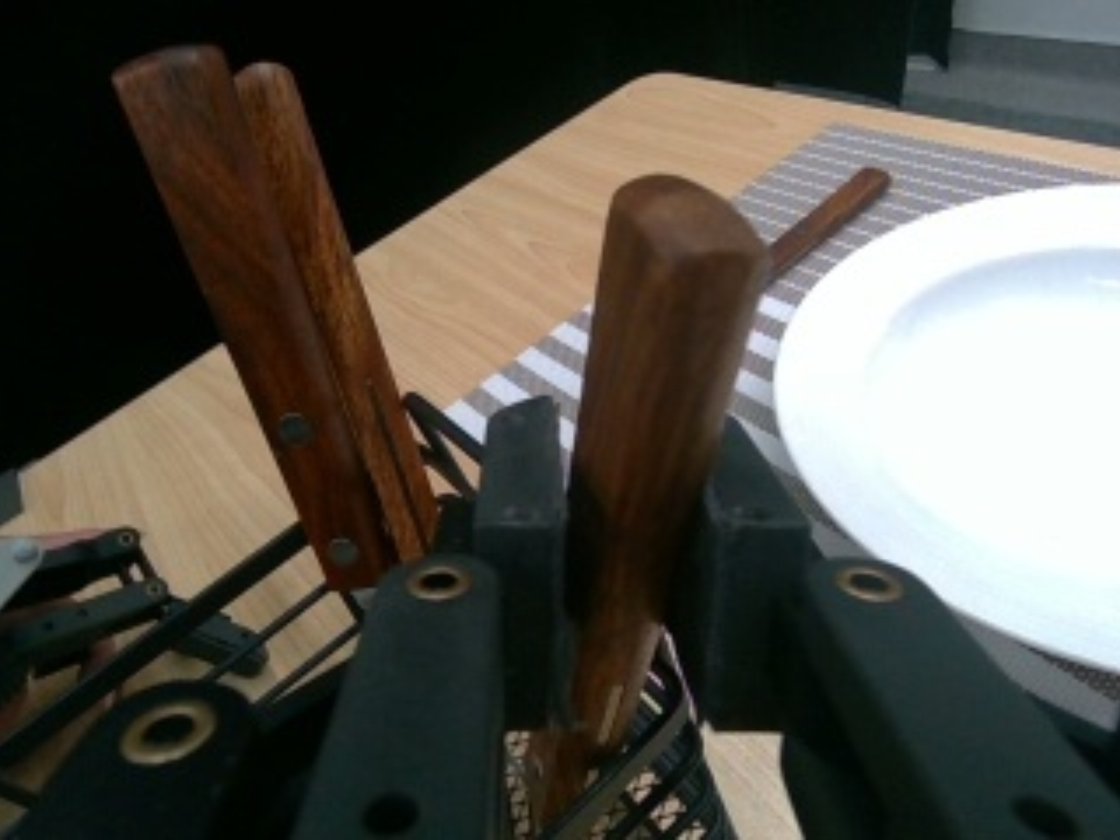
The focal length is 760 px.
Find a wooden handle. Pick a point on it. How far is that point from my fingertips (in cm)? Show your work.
Where the fingertips would meet: at (601, 463), depth: about 11.2 cm
Wooden handle: at (173, 85), depth: about 11.0 cm
Forward = object depth - fingertip depth = 11.0 - 11.2 = -0.2 cm
Right of the fingertips: about -6.2 cm
Down from the fingertips: about -5.5 cm
Straight-line distance = sqrt(forward^2 + right^2 + down^2) = sqrt((-0.2)^2 + (-6.2)^2 + (-5.5)^2) = 8.3 cm
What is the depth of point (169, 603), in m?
0.270
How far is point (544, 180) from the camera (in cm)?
50.8
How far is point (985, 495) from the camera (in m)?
0.248
